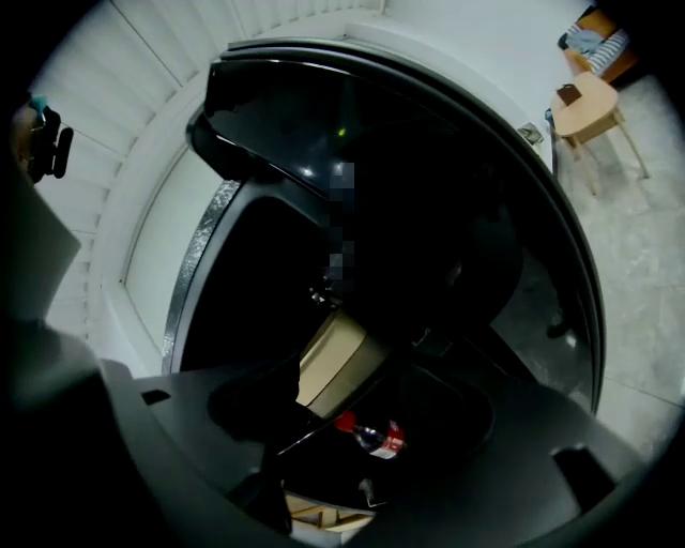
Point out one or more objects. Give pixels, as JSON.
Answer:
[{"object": "red-capped bottle", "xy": [369, 434]}, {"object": "beige box", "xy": [337, 359]}]

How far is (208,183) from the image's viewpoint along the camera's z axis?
79.4cm
